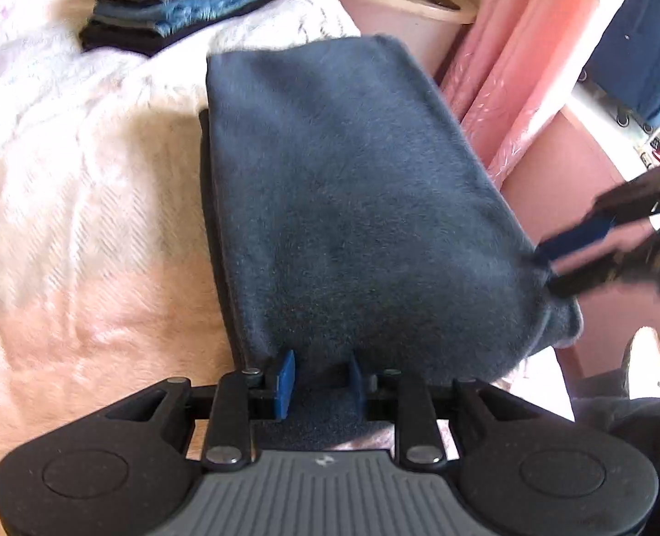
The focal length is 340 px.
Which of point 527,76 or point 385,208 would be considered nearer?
point 385,208

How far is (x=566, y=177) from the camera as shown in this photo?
0.719 m

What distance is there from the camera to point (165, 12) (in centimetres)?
31.8

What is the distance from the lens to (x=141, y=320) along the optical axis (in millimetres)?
203

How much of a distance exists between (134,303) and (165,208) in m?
0.080

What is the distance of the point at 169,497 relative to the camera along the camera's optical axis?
0.044 metres

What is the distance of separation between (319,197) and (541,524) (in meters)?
0.186

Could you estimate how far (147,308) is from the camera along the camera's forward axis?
0.682ft

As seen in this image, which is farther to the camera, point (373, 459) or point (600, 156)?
point (600, 156)

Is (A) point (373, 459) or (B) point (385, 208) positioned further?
(B) point (385, 208)

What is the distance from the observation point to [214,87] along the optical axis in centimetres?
22.9

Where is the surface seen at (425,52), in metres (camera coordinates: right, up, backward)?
(0.261, 0.595, -0.781)

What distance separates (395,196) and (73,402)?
0.820 ft

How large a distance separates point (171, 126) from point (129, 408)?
0.939ft

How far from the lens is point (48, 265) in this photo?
205mm

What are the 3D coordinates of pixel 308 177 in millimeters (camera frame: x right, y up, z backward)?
(-13, 55, -204)

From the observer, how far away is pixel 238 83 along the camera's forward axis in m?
0.236
